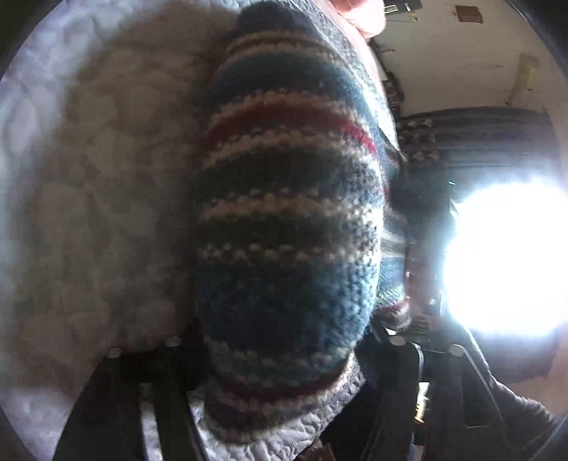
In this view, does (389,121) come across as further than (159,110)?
Yes

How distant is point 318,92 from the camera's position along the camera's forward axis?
64 mm

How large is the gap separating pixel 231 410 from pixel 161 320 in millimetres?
47

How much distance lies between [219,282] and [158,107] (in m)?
0.080

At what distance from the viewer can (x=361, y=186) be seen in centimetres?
6.6

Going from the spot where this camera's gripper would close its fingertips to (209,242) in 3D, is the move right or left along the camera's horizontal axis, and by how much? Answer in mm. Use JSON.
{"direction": "left", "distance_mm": 24}

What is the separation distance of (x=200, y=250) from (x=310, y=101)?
0.064m

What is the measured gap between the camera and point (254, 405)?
2.47 inches

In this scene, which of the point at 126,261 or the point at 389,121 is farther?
the point at 389,121

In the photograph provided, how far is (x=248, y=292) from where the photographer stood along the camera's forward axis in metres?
0.062

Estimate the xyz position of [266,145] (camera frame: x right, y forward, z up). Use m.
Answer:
(-0.006, 0.063, 0.030)

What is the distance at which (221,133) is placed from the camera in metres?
0.067

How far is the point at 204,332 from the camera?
72 mm

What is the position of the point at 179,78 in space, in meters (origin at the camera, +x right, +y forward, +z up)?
(-0.051, 0.074, 0.080)

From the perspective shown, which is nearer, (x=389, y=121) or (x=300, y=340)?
(x=300, y=340)

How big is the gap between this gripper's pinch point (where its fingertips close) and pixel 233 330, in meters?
0.069

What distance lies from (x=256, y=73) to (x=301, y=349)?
99mm

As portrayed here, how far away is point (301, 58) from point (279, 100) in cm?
2.6

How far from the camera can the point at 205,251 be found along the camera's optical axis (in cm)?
6.9

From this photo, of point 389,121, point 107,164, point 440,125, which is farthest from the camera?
point 440,125

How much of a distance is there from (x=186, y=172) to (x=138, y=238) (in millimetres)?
35

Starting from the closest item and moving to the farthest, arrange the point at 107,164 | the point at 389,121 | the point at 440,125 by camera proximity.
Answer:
the point at 107,164, the point at 389,121, the point at 440,125

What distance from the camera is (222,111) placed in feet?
0.222

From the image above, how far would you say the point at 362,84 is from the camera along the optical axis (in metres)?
0.373

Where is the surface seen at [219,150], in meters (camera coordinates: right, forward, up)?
(-0.022, 0.067, 0.031)

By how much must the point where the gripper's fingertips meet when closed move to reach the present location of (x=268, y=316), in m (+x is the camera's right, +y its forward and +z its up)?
(-0.005, -0.069, 0.012)

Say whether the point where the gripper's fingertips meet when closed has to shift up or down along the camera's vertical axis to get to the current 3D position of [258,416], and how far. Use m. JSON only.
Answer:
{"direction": "down", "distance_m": 0.032}
